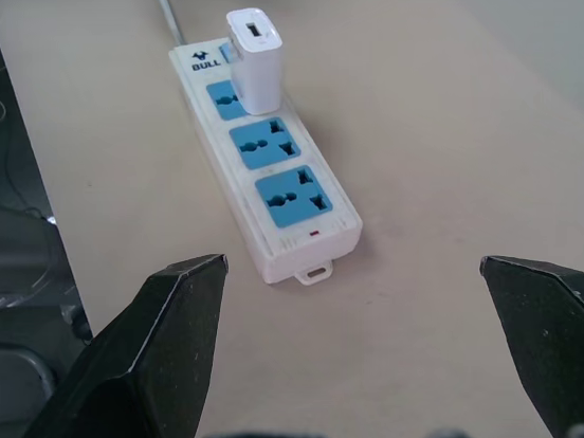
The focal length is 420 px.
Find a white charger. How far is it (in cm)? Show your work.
Position in the image: (255, 59)
Edges: (252, 9), (260, 114)
Size in the image = √((260 - 252)² + (114 - 9)²) = 105 px
True size ≈ 5.7 cm
Distance = focal length · true size / size in the image = 420 · 5.7 / 105 = 22.8 cm
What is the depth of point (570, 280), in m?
0.073
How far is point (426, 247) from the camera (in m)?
0.257
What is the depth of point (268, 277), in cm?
22.2
